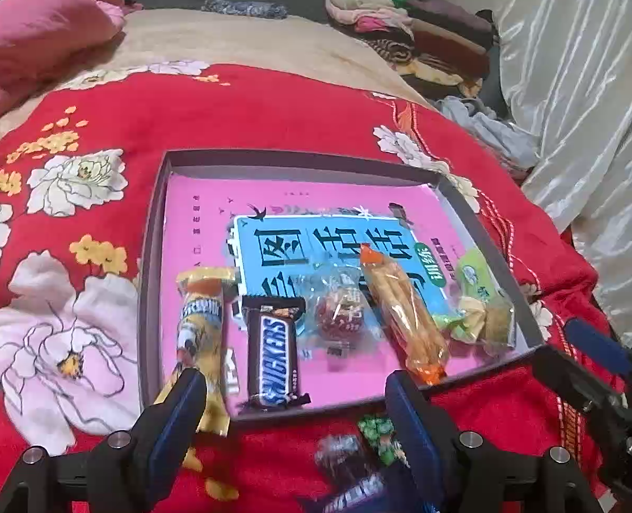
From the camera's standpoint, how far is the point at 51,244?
0.17m

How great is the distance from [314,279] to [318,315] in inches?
1.01

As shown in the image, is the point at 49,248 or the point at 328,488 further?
the point at 49,248

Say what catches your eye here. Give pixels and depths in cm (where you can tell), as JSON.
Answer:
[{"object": "small green-and-white packet", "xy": [379, 437], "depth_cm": 16.0}, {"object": "yellow wafer bar", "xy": [199, 324], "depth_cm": 16.0}, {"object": "shallow grey box", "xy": [149, 267], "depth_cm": 18.9}, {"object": "red flowered blanket", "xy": [42, 298], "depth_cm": 16.7}, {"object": "clear-wrapped red candy", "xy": [342, 314]}, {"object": "green packet", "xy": [481, 294], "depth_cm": 24.6}]

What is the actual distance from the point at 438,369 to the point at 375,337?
53mm

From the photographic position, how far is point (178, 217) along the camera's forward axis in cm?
24.2

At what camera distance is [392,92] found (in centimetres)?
69.9

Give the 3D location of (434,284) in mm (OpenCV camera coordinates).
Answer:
(104, 23, 272)

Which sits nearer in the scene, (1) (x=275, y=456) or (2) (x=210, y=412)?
(2) (x=210, y=412)

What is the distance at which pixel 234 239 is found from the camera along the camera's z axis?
24.7cm

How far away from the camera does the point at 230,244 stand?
24.3 cm

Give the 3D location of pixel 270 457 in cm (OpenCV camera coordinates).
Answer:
(-2.3, 10.6, 14.6)

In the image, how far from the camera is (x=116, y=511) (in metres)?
0.04

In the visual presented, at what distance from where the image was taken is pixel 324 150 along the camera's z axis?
38.1cm

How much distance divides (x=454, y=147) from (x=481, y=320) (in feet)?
1.34

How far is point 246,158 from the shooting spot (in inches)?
11.38

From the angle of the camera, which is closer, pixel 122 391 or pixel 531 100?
pixel 122 391

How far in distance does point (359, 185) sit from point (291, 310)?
18.4cm
